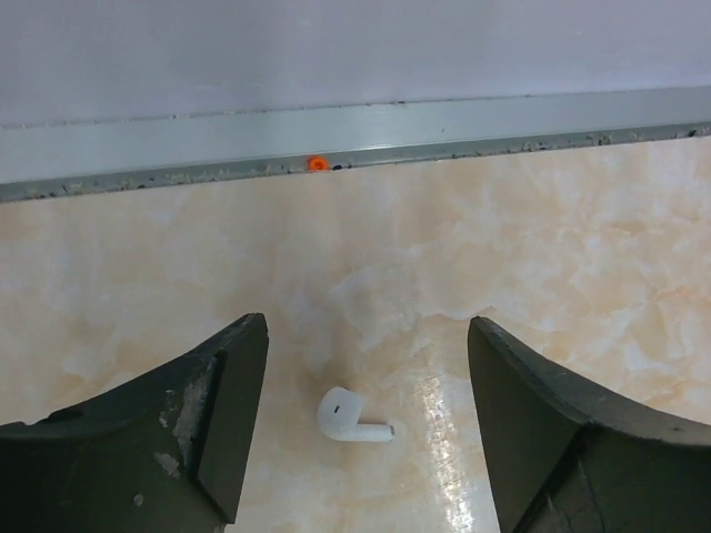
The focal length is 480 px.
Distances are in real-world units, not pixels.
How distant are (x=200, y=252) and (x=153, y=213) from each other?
0.071 feet

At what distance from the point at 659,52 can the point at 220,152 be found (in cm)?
21.0

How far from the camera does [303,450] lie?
178 millimetres

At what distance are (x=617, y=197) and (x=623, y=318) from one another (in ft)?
0.192

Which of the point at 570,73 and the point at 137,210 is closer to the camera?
the point at 137,210

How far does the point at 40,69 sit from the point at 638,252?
25.7 cm

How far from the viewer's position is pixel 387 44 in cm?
17.7

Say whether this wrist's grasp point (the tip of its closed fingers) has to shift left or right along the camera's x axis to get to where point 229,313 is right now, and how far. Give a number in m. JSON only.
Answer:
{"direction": "left", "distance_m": 0.049}

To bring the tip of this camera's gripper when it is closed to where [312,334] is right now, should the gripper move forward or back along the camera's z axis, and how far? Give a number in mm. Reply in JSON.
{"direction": "forward", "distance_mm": 35}

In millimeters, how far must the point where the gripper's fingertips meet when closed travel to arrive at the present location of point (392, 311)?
46

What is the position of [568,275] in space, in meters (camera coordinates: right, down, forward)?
(0.097, 0.004, 0.217)

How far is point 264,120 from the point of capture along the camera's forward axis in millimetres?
201

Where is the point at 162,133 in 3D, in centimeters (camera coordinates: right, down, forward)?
(-7.6, -5.2, 18.9)

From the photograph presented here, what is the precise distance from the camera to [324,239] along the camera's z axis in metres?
0.191

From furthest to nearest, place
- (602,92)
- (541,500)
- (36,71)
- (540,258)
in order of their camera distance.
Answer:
(602,92) → (540,258) → (36,71) → (541,500)

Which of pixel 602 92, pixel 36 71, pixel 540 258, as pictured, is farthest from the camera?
pixel 602 92

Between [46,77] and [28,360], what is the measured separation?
0.095 meters

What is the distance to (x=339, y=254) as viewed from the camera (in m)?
0.191

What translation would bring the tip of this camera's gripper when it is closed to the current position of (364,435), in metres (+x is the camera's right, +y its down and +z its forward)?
(0.001, 0.046, 0.034)

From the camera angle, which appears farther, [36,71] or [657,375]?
[657,375]

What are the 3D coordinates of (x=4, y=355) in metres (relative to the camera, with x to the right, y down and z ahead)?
(-0.116, 0.030, 0.159)

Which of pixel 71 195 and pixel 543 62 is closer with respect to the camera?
pixel 71 195

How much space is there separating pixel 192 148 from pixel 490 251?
130 mm

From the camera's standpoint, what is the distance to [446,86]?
218 millimetres

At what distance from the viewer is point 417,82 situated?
0.690 ft

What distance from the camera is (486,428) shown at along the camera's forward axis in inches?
4.86

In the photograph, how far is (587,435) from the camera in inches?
2.62
